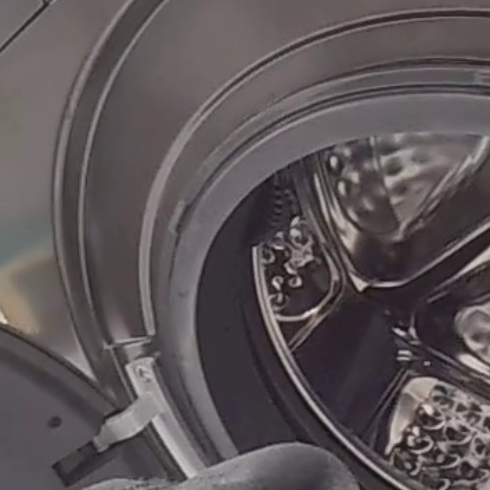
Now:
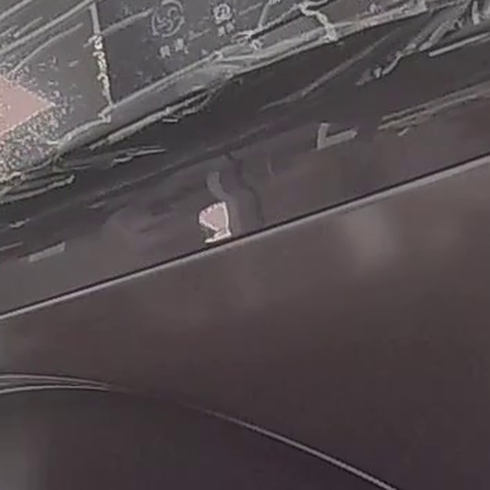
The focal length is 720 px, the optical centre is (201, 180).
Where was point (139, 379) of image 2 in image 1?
out of view
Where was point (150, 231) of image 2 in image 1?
out of view
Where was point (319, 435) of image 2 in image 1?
out of view
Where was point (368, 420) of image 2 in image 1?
out of view
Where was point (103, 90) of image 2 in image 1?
out of view
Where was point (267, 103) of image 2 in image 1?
out of view
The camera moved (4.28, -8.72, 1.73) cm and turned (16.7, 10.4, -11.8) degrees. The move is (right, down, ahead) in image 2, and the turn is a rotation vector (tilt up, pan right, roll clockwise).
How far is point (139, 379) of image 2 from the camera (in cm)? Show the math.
Same point in image 1: out of view, so can't triangulate
Estimated depth ≈ 21.1 cm
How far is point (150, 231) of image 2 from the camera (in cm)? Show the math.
Same point in image 1: out of view, so can't triangulate
Estimated depth ≈ 20.3 cm
